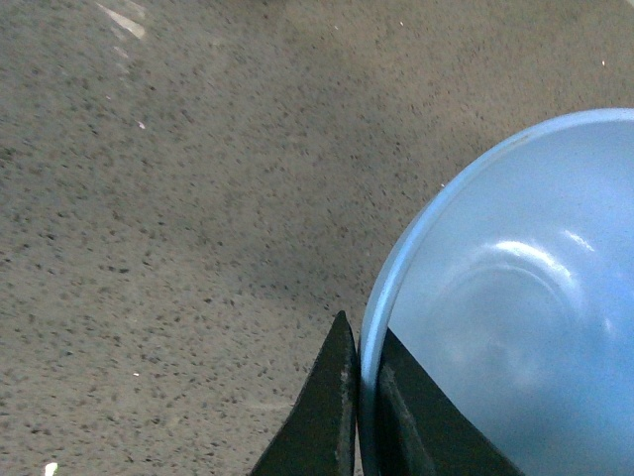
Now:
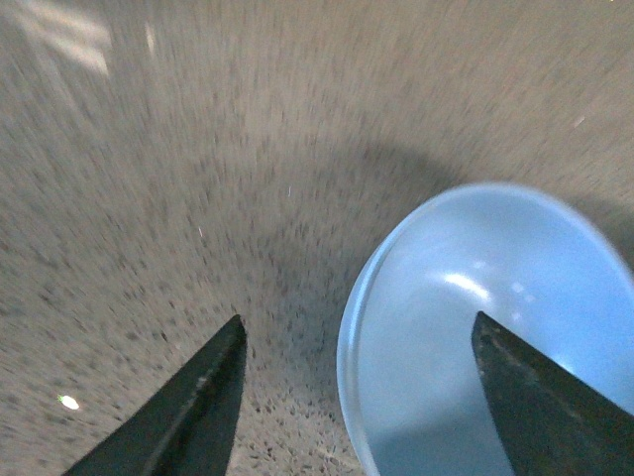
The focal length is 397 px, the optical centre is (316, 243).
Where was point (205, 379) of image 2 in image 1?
on the gripper
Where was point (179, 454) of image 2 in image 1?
on the gripper
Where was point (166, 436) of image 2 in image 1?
on the gripper
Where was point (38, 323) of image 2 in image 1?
[105, 261]
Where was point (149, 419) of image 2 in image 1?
on the gripper
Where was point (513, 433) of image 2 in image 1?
on the gripper
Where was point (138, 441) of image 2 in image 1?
on the gripper
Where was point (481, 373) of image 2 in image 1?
on the gripper
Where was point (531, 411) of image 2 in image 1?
on the gripper
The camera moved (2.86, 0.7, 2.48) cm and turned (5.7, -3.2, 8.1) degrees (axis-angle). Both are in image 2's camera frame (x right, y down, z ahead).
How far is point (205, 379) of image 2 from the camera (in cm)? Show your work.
In image 1: it moves with the camera, so can't triangulate
Depth ~ 7.5 cm
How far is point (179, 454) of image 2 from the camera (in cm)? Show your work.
In image 1: it moves with the camera, so can't triangulate
Depth ~ 6.5 cm
